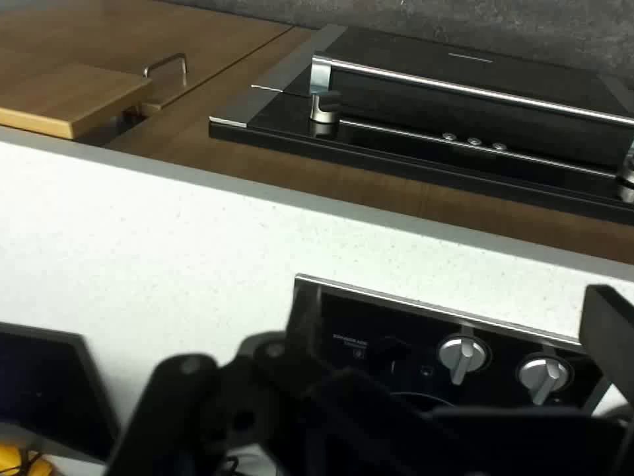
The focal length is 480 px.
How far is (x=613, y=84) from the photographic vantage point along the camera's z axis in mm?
870

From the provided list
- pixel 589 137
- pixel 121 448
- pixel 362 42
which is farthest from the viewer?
pixel 362 42

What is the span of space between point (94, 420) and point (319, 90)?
530mm

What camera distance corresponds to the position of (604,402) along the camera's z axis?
441mm

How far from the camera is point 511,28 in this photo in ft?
3.586

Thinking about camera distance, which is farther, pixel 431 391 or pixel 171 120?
pixel 171 120

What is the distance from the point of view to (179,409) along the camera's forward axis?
9.6 cm

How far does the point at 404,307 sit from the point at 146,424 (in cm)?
36.5

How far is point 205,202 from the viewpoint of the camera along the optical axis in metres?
0.440

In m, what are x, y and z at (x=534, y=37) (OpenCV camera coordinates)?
(0.504, -0.466, 1.089)

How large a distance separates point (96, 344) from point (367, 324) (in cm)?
33.7

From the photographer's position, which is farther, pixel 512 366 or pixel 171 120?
pixel 171 120

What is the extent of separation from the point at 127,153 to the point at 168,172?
0.309 ft

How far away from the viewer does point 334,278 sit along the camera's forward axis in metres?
0.448

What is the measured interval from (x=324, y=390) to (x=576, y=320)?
38.3 centimetres

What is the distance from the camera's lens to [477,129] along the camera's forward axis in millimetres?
608

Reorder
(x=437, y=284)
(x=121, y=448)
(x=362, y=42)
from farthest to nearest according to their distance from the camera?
(x=362, y=42), (x=437, y=284), (x=121, y=448)

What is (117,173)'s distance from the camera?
0.448m

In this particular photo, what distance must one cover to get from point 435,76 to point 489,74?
23.0 centimetres

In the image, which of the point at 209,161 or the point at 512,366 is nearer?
the point at 512,366

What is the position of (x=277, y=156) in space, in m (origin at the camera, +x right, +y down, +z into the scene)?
(-0.043, -0.091, 0.543)

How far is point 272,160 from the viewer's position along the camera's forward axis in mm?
532

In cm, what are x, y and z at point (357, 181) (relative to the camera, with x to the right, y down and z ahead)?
(4.4, -6.0, 51.5)
